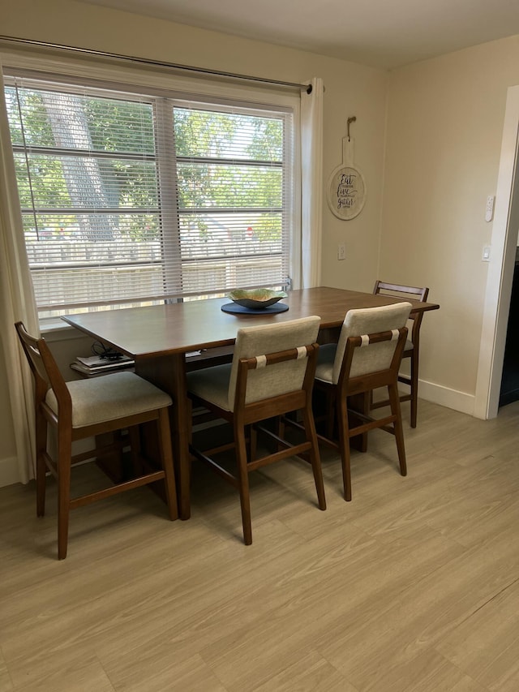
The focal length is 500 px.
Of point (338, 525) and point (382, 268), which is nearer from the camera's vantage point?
point (338, 525)

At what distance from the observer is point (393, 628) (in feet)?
5.67

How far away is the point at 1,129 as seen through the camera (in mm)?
2262

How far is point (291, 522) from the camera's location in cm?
232

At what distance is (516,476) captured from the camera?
8.89 feet

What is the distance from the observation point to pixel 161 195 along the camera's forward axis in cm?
302

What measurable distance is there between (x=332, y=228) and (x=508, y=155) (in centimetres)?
124

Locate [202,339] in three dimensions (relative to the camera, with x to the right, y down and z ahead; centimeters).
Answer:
(-24, -3, 209)

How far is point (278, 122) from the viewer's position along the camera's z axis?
343 cm

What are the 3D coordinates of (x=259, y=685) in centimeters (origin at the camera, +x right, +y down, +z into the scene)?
(0, 104, 152)

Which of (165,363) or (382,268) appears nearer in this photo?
(165,363)

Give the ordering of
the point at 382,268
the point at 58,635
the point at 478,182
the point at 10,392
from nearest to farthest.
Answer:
the point at 58,635 < the point at 10,392 < the point at 478,182 < the point at 382,268

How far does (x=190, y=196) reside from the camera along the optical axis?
315cm

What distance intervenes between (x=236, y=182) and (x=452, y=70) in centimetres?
165

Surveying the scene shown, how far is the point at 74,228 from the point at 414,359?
87.7 inches

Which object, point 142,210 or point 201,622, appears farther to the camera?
point 142,210

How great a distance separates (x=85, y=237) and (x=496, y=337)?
8.87 feet

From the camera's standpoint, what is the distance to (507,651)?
5.35 ft

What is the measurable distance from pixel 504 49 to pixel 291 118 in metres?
1.37

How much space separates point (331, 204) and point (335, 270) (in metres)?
0.50

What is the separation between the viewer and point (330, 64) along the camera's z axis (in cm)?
347

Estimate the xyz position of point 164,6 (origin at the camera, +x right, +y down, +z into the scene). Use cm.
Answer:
(-49, -176, 257)

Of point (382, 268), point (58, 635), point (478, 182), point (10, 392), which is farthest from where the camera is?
point (382, 268)
